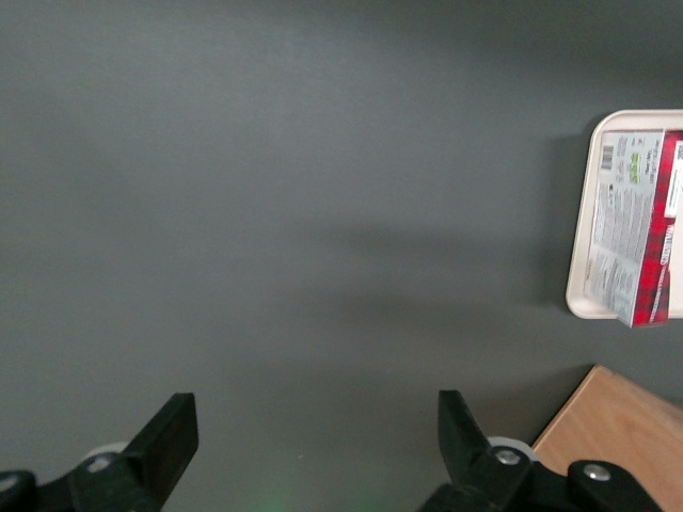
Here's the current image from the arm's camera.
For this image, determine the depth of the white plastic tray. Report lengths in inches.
22.3 inches.
